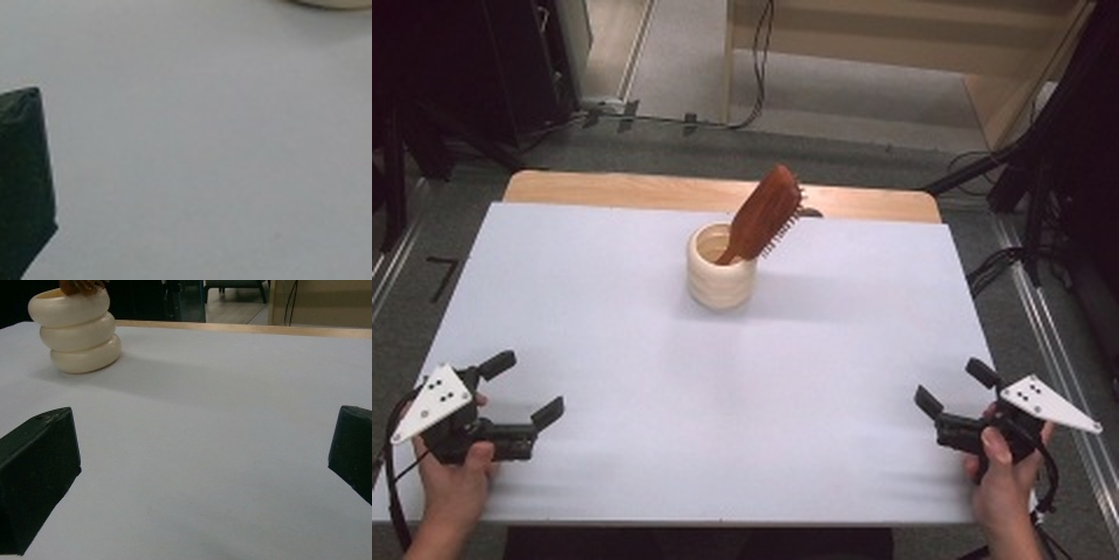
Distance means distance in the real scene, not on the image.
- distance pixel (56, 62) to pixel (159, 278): 6 inches
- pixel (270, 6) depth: 13 inches
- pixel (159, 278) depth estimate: 7 inches
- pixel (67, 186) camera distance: 9 inches
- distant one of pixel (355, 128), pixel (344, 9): pixel (344, 9)
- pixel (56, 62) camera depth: 11 inches
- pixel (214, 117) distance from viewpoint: 10 inches
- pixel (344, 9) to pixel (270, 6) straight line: 2 inches
